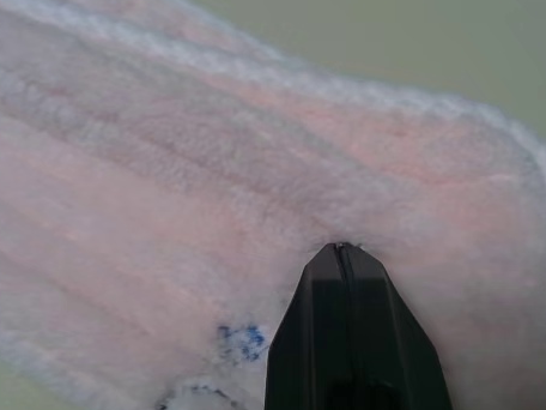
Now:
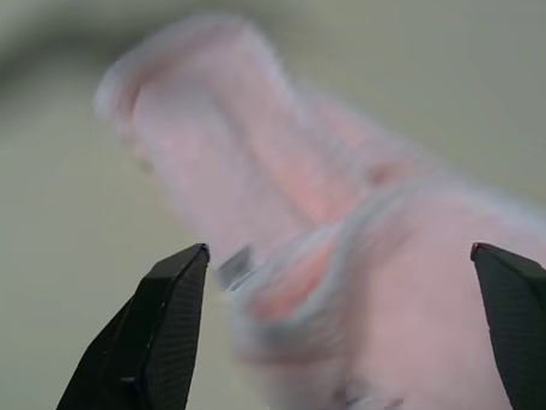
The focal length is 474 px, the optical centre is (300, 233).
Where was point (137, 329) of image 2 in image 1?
on the gripper
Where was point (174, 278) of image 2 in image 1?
on the gripper
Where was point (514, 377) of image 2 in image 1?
on the gripper
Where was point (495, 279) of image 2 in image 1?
on the gripper
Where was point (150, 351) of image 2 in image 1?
on the gripper
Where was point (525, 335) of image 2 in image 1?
on the gripper
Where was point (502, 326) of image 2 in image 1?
on the gripper
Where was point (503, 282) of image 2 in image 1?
on the gripper
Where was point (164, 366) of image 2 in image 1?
on the gripper
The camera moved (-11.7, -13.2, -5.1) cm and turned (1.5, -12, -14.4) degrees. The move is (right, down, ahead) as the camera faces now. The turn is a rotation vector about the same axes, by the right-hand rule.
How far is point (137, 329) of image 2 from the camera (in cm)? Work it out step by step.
Same point in image 1: it moves with the camera, so can't triangulate
Estimated depth ≈ 8.8 cm
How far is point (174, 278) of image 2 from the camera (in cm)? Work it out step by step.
Same point in image 1: it moves with the camera, so can't triangulate
Estimated depth ≈ 10.4 cm
